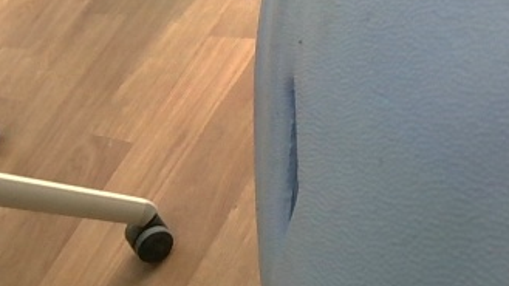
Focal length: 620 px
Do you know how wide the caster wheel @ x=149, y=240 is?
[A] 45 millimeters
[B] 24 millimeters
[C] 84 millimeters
[A] 45 millimeters
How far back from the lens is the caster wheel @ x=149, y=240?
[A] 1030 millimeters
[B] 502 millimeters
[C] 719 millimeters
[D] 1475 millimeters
[C] 719 millimeters
